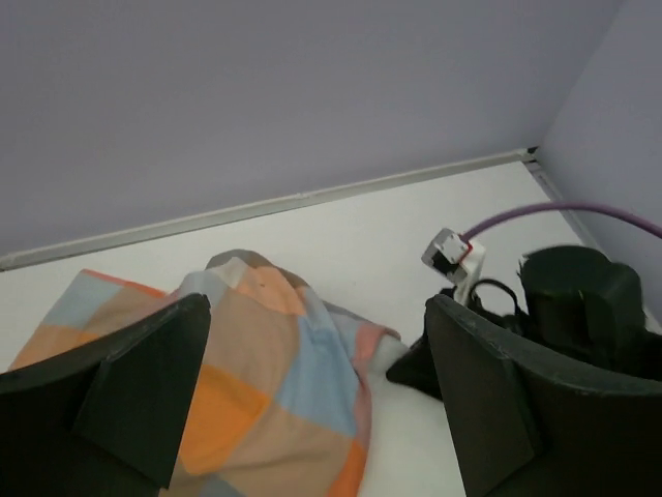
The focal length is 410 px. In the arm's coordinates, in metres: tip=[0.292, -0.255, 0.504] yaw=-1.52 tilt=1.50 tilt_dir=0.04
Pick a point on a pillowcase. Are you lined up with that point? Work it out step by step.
Pillowcase: at (258, 383)
Spot straight below the gripper: (320, 449)
Error right in the picture ≈ -0.063 m
Error up in the picture ≈ 0.057 m
Picture right, in the arm's axes = (cos(yaw), sin(yaw)) = (cos(-1.52), sin(-1.52)) = (0.051, -0.999)
Picture up, in the arm's axes = (-sin(yaw), cos(yaw)) = (0.999, 0.051)
Move = error right × picture right + error up × picture up = -0.063 × (0.051, -0.999) + 0.057 × (0.999, 0.051) = (0.054, 0.066) m
Goal = tip + move = (0.292, -0.255) + (0.054, 0.066) = (0.346, -0.189) m
Distance to move = √(0.054² + 0.066²) = 0.085 m
Lined up (within 0.02 m)? 0.085 ≥ 0.02, so no
